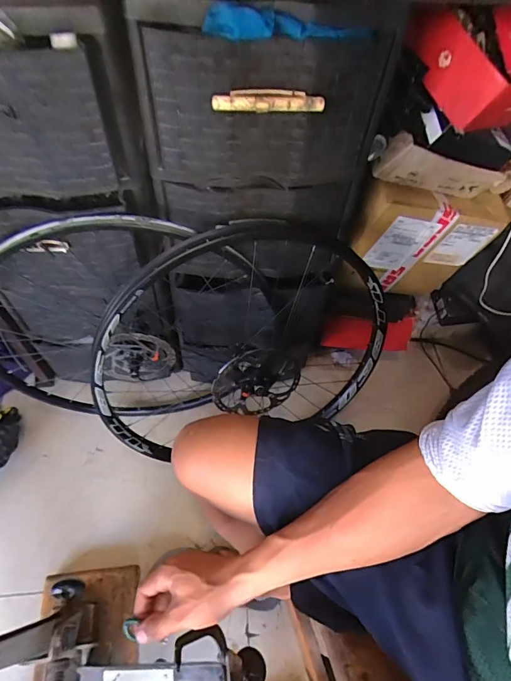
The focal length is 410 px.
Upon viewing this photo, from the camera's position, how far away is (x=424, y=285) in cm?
98.3

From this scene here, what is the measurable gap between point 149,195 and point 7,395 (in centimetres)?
72.3

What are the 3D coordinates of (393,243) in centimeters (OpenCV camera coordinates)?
(28.0, -19.6, 83.0)

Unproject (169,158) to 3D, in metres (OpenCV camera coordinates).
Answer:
(-0.126, -0.267, 0.600)

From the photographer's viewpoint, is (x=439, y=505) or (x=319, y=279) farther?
(x=319, y=279)

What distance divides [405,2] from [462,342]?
0.96 meters

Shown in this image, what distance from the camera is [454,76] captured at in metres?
0.63

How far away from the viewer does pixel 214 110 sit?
51.9 cm

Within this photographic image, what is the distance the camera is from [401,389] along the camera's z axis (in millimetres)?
1142

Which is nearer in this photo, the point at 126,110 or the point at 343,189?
the point at 126,110

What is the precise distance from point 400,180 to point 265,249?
0.911 feet

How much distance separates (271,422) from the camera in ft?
1.73

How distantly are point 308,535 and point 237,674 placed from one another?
402 mm

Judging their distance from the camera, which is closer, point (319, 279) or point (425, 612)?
point (425, 612)

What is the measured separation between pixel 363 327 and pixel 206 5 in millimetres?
756

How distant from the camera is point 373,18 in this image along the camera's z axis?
0.48 meters

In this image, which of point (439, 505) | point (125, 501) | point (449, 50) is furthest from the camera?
point (125, 501)

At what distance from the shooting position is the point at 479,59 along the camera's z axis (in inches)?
24.37

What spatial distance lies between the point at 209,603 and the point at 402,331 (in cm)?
83.1

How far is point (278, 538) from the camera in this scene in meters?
0.42

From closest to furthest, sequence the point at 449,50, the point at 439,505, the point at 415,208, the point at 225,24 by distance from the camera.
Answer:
the point at 439,505, the point at 225,24, the point at 449,50, the point at 415,208

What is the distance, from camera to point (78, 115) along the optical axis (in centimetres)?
50.5

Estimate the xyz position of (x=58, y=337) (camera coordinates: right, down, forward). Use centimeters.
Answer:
(-44.8, -0.8, 93.0)
